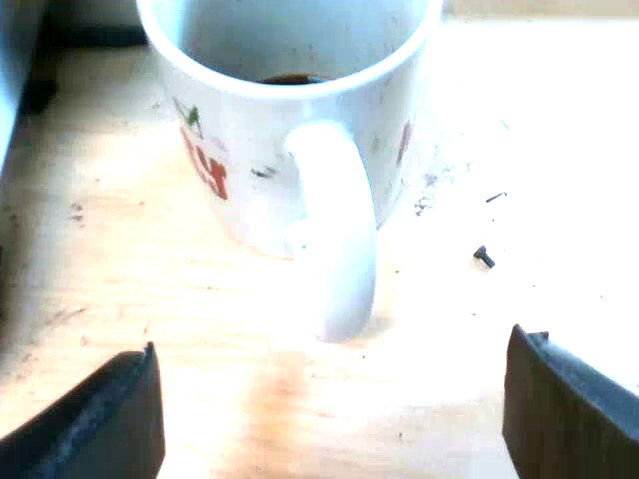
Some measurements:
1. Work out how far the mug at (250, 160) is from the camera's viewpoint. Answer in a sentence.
In camera coordinates, the mug at (250, 160) has a depth of 6.9in.
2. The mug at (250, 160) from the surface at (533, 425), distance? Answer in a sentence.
The distance from the mug at (250, 160) to the surface at (533, 425) is 4.3in.
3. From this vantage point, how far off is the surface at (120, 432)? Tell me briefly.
The depth at the surface at (120, 432) is 3.5in.
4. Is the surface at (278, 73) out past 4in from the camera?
yes
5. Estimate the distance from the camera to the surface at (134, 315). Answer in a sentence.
The estimated depth of the surface at (134, 315) from the camera is 8.7in.
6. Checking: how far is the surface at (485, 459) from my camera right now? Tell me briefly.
The surface at (485, 459) lies at roughly 7.8in from the camera.
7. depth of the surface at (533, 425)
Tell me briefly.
The camera is separated from the surface at (533, 425) by 4.0in.
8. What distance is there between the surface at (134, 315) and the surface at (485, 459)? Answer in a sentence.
The Euclidean distance from the surface at (134, 315) to the surface at (485, 459) measures 5.2in.
